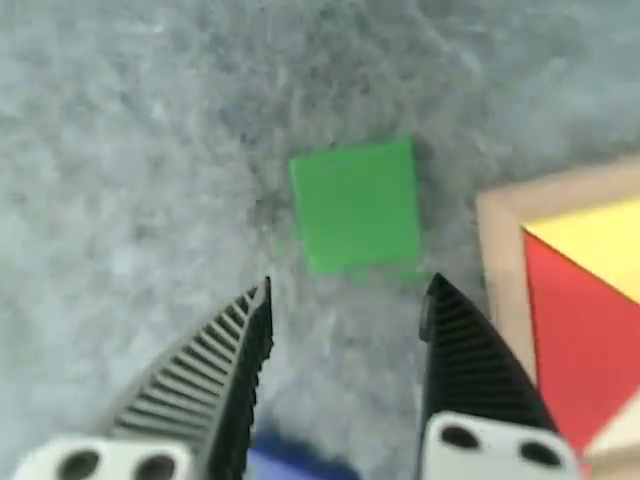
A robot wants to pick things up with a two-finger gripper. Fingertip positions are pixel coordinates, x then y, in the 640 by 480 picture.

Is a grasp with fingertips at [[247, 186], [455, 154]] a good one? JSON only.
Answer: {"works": true}

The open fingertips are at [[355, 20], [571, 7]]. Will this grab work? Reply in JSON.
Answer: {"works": false, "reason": "misses"}

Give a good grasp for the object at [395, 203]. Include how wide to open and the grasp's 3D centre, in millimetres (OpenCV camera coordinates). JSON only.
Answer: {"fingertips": [[263, 220], [448, 188]], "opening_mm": 57, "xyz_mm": [11, -12, 137]}

